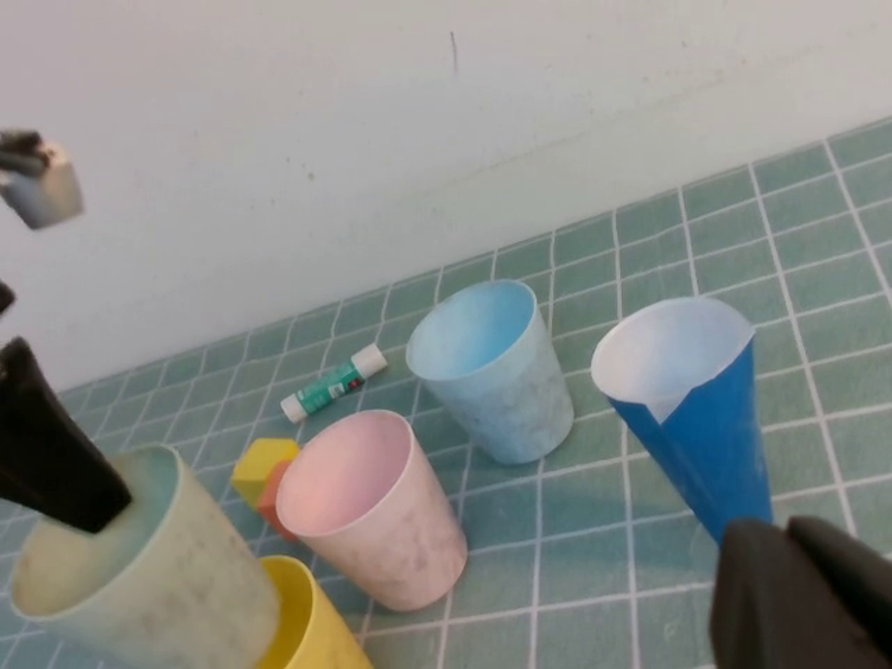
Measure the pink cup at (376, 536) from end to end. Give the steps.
Physical span ≈ 10.7 cm
Opposite edges: (324, 431), (413, 609)
Span in pixels = √((413 - 324)² + (609 - 431)²) = 199 px
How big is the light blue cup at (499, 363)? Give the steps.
Physical span ≈ 10.6 cm
Opposite edges: (445, 301), (565, 437)
Span in pixels = √((565 - 445)² + (437 - 301)²) = 181 px
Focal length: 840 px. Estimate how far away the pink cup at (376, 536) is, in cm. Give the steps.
Distance from the camera = focal length · physical span / span in pixels = 840 · 10.7 / 199 = 45.2 cm
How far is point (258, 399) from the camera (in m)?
0.695
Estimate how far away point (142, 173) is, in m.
0.683
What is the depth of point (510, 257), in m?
0.672
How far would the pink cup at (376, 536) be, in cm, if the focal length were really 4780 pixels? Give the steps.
Distance from the camera = focal length · physical span / span in pixels = 4780 · 10.7 / 199 = 257.0 cm
